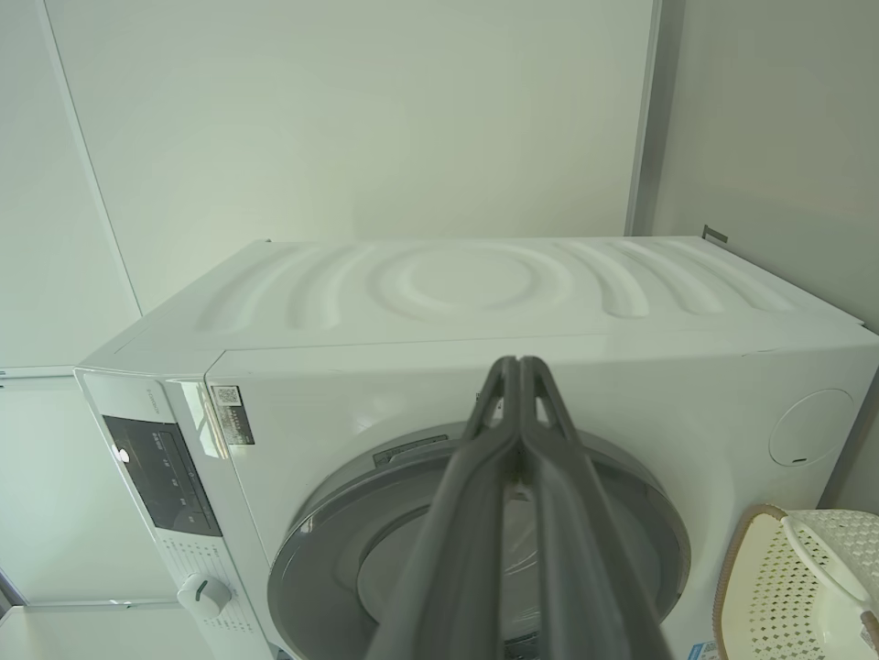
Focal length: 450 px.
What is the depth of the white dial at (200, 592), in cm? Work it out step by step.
Real span ≈ 5.9 cm
Edges: (185, 581), (222, 609)
Span in pixels = √((222 - 185)² + (609 - 581)²) = 46 px
Distance from the camera = focal length · real span / span in pixels = 450 · 5.9 / 46 = 57.7 cm
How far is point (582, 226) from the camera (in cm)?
105.9
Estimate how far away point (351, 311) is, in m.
0.548
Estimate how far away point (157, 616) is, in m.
1.268
